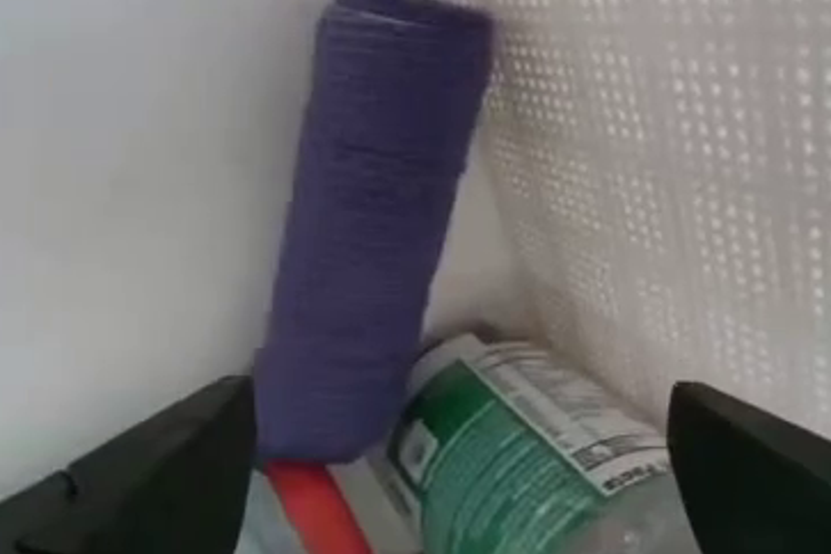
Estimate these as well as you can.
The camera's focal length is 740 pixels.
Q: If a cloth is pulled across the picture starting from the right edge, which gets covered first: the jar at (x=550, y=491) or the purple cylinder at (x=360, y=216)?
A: The jar.
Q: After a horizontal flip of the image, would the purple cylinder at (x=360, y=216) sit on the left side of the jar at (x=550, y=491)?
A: No.
